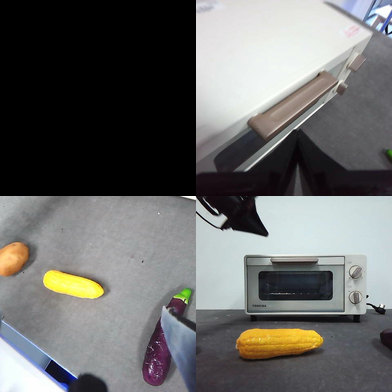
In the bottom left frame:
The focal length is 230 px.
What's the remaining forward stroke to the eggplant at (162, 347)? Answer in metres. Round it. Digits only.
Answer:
0.20
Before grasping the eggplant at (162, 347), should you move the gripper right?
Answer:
Yes
